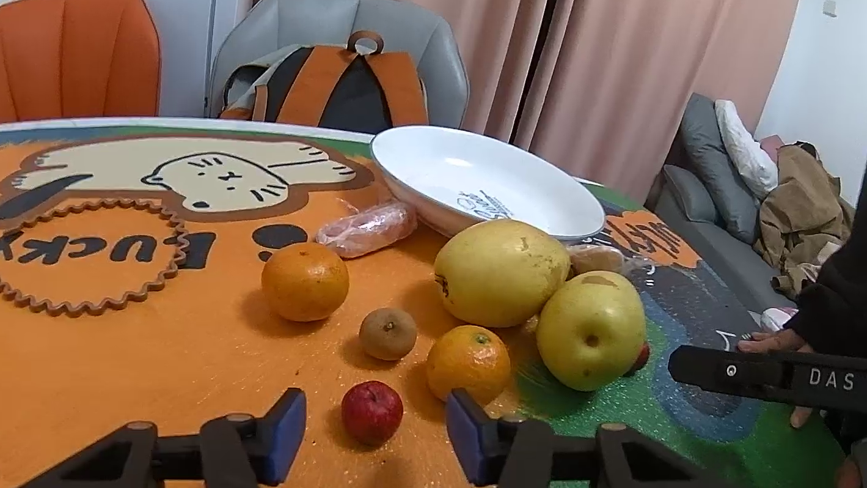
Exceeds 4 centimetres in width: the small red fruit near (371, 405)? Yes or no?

no

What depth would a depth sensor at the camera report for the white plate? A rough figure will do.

It's 42 centimetres away.

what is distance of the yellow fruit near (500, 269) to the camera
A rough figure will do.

Around 23 centimetres.

